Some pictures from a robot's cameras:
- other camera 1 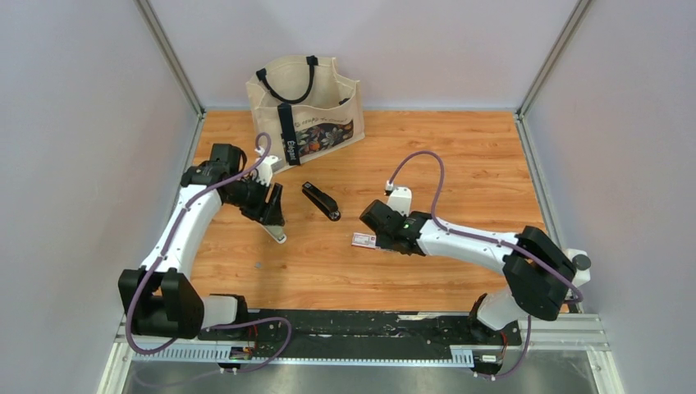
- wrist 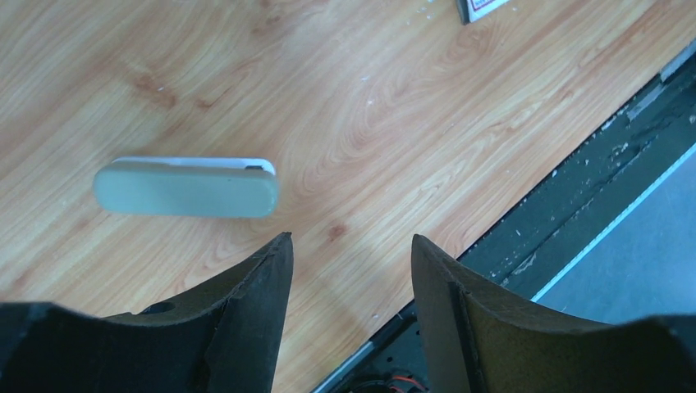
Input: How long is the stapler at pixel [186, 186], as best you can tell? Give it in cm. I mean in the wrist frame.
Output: I'd put the stapler at pixel [186, 186] at 10.4 cm.
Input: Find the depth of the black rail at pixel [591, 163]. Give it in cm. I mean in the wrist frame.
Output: 37.8 cm, roughly.
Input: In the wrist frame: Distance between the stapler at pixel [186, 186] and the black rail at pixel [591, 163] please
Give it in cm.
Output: Around 39.3 cm, point to point.
